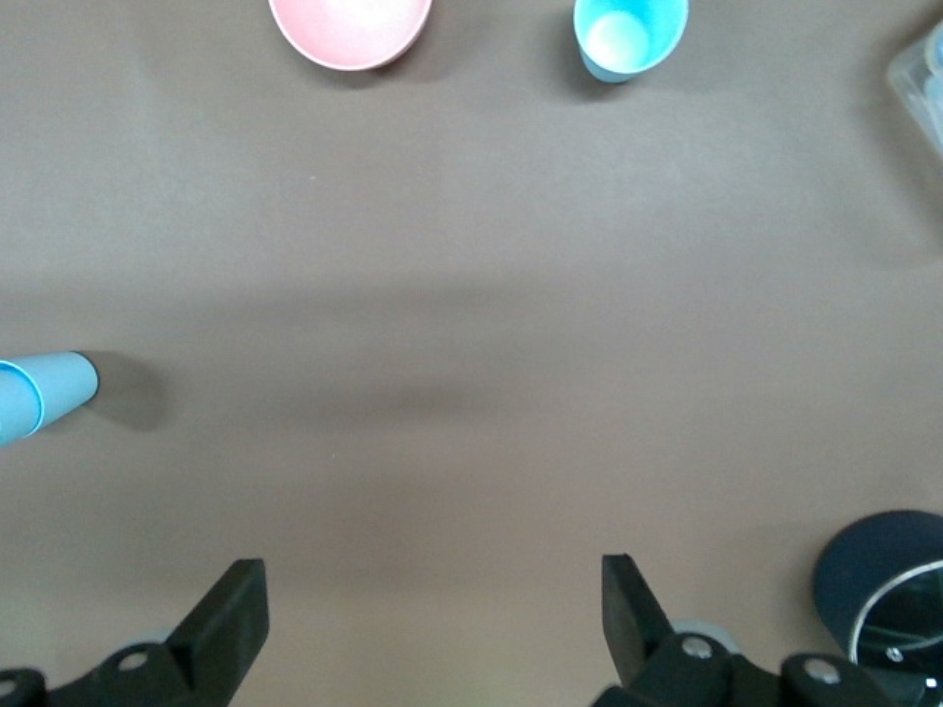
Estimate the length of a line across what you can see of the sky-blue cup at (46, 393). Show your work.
Actual size ~ 6.3 cm
Edges: (41, 356), (50, 421)
Size in pixels = sqrt((50 - 41)**2 + (421 - 356)**2) = 66 px
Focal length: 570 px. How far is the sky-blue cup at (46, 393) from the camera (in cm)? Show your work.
Distance from the camera = focal length * actual size / size in pixels = 570 * 6.3 / 66 = 54.4 cm
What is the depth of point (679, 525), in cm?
56.5
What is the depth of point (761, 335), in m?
0.513
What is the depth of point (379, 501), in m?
0.600
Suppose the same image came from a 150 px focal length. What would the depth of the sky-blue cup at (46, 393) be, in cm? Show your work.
Distance from the camera = focal length * actual size / size in pixels = 150 * 6.3 / 66 = 14.3 cm
